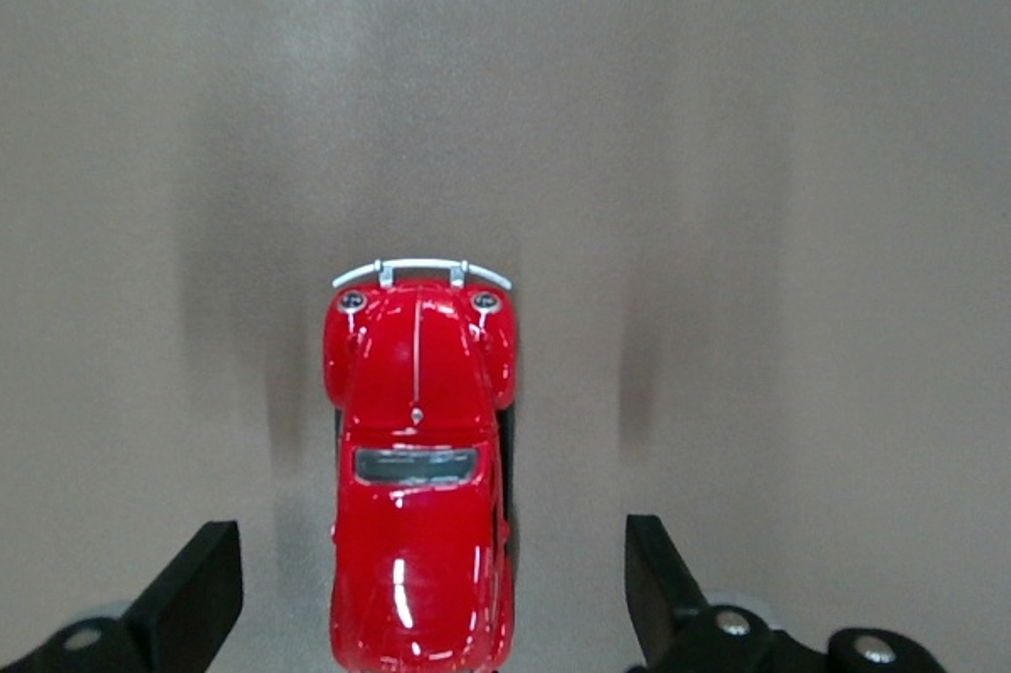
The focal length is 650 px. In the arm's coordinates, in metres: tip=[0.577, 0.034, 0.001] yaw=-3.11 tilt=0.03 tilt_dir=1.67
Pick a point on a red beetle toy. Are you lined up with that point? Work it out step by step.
Red beetle toy: at (419, 488)
Going straight down, the gripper lands at: (436, 531)
Offset right in the picture ≈ -0.001 m
Offset up in the picture ≈ 0.021 m
Picture right, in the arm's axes = (cos(yaw), sin(yaw)) = (cos(-3.11), sin(-3.11)) = (-1.000, -0.032)
Picture up, in the arm's axes = (-sin(yaw), cos(yaw)) = (0.032, -1.000)
Move = offset right · picture right + offset up · picture up = -0.001 · (-1.000, -0.032) + 0.021 · (0.032, -1.000) = (0.002, -0.021) m
Goal = tip + move = (0.577, 0.034) + (0.002, -0.021) = (0.579, 0.013) m
Distance to move = √(0.002² + (-0.021)²) = 0.021 m
Lined up (within 0.02 m)? 0.021 ≥ 0.02, so no
